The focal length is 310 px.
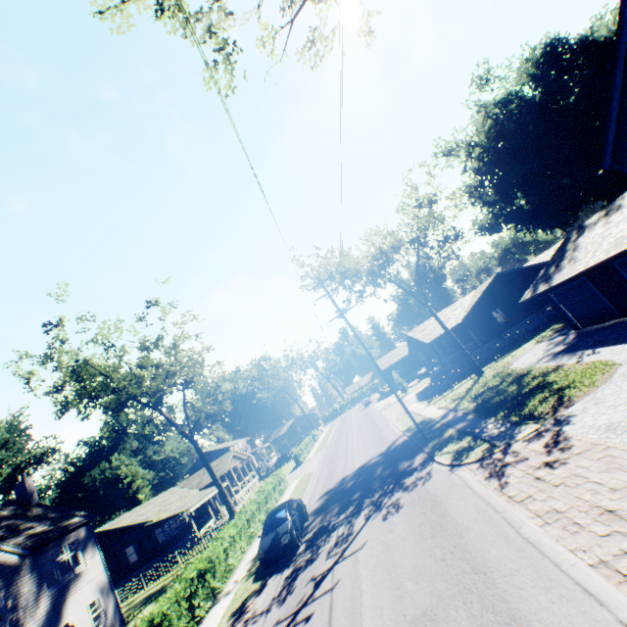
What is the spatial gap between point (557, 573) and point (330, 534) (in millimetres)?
10318

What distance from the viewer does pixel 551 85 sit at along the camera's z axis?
113 feet

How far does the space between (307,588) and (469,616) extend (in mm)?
6763

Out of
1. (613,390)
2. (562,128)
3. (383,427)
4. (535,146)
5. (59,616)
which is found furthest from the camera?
(535,146)

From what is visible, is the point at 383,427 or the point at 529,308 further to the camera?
the point at 529,308

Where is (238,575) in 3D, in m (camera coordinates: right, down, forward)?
(-3.80, 13.30, 15.91)

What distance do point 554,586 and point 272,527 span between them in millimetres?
13232

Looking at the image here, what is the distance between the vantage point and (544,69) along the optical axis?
37.9 meters

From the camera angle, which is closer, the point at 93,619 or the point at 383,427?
the point at 93,619

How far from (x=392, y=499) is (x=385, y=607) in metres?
6.12

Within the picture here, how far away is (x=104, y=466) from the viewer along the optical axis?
64188mm

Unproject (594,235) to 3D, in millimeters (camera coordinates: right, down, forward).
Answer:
(16591, -4604, 18531)

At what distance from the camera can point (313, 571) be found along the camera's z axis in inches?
461

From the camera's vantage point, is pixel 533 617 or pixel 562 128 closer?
pixel 533 617

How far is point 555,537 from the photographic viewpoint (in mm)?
6574

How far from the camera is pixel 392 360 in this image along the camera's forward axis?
62.2 metres

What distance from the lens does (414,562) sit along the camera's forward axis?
8.62 metres

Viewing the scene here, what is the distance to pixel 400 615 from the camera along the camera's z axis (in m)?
7.19

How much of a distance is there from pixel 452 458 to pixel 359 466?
1022 cm

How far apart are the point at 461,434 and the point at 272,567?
10773 mm

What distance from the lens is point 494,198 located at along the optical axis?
4309 centimetres

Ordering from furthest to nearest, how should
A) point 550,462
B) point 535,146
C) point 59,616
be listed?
point 535,146 → point 59,616 → point 550,462

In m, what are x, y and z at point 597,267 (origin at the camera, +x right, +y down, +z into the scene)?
(15.69, -2.52, 17.34)
